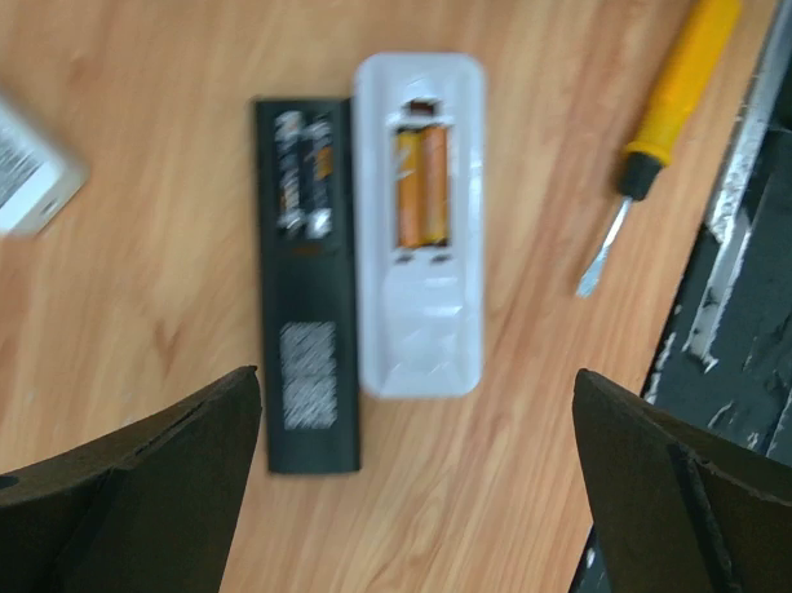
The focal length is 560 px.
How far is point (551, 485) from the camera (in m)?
0.250
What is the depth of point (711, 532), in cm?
7.9
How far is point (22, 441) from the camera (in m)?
0.230
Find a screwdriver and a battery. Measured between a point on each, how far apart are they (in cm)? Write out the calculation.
Screwdriver: pixel (694, 78), depth ≈ 21.8 cm
Battery: pixel (436, 135), depth ≈ 20.6 cm
Difference across the image ≈ 10.6 cm
Depth difference = 21.8 - 20.6 = 1.2 cm
Distance = √(difference across the image² + depth difference²) = √(10.6² + 1.2²) = 10.7 cm
